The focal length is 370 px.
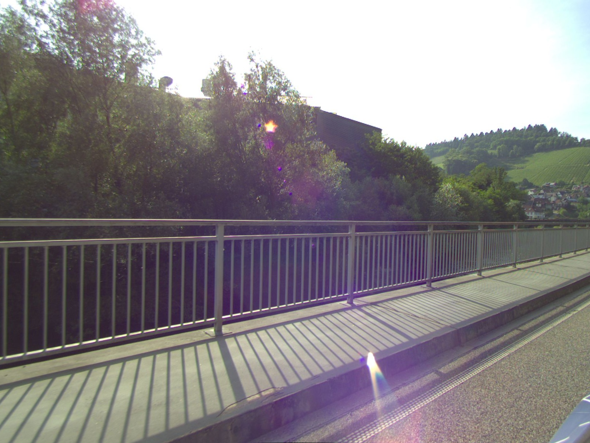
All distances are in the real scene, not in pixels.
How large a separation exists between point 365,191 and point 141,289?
80.4 feet

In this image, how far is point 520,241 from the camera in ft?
32.7

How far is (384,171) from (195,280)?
33134 millimetres

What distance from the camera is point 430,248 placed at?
691 cm

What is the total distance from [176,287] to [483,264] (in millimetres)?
19367

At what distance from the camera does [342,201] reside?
2806 cm

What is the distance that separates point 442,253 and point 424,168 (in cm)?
4852

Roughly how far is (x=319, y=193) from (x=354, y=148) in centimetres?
2694

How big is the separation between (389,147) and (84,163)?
40531mm

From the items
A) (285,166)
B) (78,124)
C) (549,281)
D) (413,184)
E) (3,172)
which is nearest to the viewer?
(549,281)

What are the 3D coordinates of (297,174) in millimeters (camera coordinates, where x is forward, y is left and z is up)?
(24919, -213, 3092)

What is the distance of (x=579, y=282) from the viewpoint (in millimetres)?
8011

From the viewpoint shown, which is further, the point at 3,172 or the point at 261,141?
the point at 261,141

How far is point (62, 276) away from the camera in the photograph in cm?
1803

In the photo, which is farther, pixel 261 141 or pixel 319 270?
pixel 319 270

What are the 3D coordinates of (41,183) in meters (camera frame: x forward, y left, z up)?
(17.10, 11.73, 1.71)

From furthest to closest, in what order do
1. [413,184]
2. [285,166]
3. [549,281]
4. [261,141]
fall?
[413,184]
[285,166]
[261,141]
[549,281]

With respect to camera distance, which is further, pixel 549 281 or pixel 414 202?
pixel 414 202

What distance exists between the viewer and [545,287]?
7.05 metres

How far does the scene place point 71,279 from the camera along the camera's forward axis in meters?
18.0

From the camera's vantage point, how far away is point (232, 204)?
75.5 feet

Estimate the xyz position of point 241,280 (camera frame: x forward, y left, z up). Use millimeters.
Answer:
(28802, 4155, -4412)

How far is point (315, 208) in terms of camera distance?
2785cm
